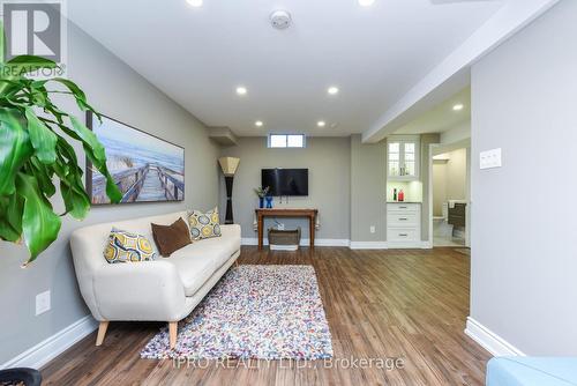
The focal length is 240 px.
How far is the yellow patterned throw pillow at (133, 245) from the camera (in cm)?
181.0
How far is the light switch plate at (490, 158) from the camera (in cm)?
174.6
